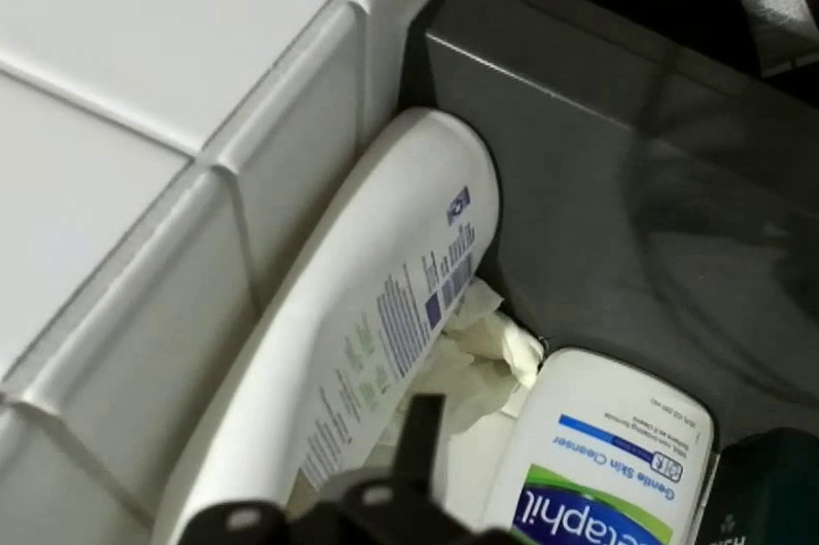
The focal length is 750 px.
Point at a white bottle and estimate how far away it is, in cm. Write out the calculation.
Position in the image: (609, 446)
Opposite edges: (512, 436), (693, 512)
Span in the image = √((693 - 512)² + (512 - 436)²) = 196 px
Real span ≈ 9.5 cm
Depth = focal length × real span / span in the image = 750 × 9.5 / 196 = 36.4 cm
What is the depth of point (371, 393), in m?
0.292
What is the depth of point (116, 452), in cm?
19.7
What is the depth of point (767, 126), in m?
0.273
